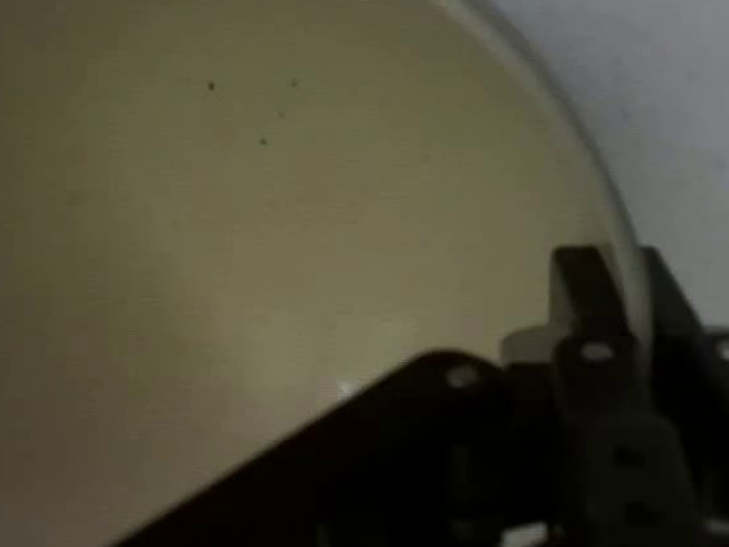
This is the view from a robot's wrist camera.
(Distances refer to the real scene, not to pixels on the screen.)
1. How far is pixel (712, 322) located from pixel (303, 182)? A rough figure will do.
approx. 4 inches
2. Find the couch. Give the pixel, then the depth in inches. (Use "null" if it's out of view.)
null
